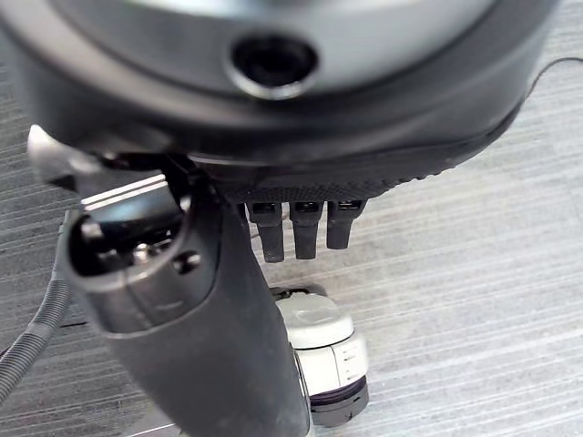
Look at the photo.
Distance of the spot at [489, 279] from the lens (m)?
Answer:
0.60
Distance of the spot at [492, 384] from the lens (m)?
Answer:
0.58
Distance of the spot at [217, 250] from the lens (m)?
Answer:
0.06
